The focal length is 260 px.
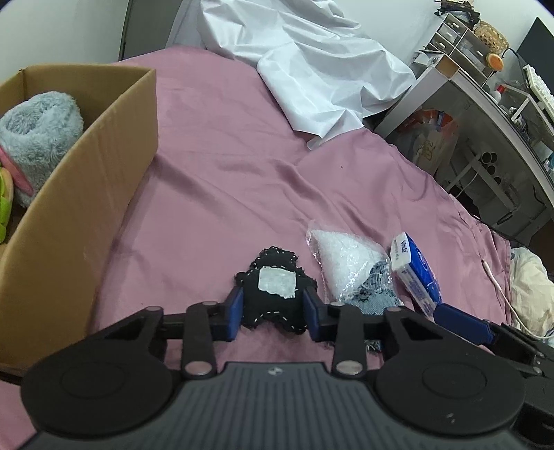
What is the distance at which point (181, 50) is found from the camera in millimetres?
409

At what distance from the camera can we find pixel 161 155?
0.213m

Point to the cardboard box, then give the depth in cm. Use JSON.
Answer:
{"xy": [87, 194], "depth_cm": 9.9}

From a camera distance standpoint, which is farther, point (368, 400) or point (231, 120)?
point (231, 120)

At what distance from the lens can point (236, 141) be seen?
0.276 meters

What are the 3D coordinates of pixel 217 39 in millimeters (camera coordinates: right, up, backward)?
(-119, 399, -421)

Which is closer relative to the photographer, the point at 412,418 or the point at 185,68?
the point at 412,418

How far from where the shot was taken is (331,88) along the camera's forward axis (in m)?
0.512

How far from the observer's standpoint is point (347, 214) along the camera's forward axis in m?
0.272

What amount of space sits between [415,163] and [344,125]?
1.654ft

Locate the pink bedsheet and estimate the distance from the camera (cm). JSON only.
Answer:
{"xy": [225, 194], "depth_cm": 21.8}

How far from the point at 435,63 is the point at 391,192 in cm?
30.5

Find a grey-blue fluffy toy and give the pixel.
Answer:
[38,128]

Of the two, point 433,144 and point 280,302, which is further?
point 433,144

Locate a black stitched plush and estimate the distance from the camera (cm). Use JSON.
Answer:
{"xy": [274, 294], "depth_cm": 15.0}

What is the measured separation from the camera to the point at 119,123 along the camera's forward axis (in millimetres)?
117

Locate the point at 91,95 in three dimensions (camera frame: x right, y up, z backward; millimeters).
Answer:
(-145, 108, -145)

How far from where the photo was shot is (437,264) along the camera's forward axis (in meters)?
0.277

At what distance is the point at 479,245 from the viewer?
0.382m

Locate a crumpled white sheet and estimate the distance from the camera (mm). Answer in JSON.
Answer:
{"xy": [312, 76], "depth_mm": 496}

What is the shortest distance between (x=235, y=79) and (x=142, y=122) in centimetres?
29.5

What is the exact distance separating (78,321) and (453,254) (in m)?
0.427
